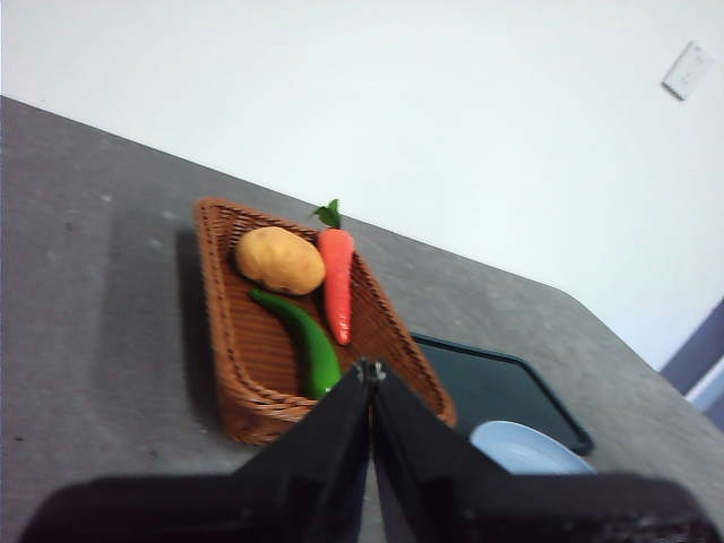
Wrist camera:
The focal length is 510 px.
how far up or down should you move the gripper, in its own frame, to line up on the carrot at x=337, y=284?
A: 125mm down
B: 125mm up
A
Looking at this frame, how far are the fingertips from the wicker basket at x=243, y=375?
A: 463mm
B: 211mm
B
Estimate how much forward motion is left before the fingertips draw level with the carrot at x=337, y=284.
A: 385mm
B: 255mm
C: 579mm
A
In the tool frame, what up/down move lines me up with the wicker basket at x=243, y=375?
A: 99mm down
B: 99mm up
A
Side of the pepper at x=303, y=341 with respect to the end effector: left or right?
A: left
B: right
A
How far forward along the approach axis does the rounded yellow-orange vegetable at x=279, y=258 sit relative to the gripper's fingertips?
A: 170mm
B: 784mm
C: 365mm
C
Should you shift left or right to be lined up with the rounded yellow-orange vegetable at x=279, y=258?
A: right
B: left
B
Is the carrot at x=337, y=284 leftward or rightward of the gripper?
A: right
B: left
B
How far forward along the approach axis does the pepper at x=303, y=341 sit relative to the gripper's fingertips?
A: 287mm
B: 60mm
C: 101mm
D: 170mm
A
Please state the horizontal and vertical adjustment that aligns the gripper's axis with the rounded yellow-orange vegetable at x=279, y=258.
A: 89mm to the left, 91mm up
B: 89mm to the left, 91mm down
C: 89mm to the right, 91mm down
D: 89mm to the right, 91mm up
B
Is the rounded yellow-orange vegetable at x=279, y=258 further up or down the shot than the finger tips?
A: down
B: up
B
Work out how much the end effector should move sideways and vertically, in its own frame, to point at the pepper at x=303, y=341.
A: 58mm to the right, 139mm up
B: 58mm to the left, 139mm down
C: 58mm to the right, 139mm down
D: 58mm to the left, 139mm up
B
